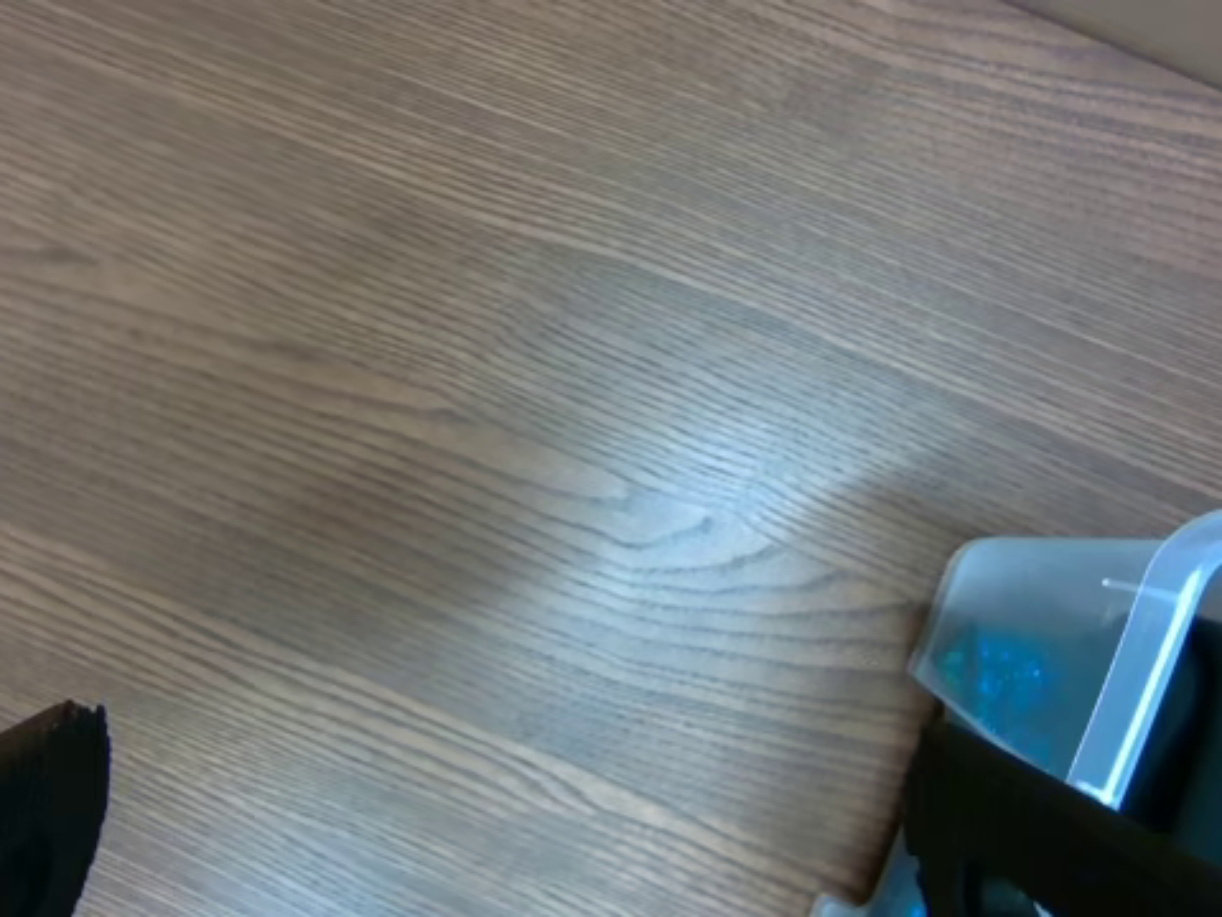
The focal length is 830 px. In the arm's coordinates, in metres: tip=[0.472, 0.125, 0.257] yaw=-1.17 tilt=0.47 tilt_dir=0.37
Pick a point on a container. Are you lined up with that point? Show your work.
Container: at (1050, 645)
Going straight down, the gripper lands at: (490, 548)
Error right in the image ≈ 0.198 m
Error up in the image ≈ -0.025 m
Image right, in the arm's axes = (cos(yaw), sin(yaw)) = (cos(-1.17), sin(-1.17)) = (0.390, -0.921)
Image up, in the arm's axes = (-sin(yaw), cos(yaw)) = (0.921, 0.390)
Move = error right × image right + error up × image up = 0.198 × (0.390, -0.921) + (-0.025) × (0.921, 0.390) = (0.054, -0.192) m
Goal = tip + move = (0.472, 0.125) + (0.054, -0.192) = (0.526, -0.067) m
Distance to move = √(0.054² + (-0.192)²) = 0.199 m
Lined up (within 0.02 m)? 0.199 ≥ 0.02, so no
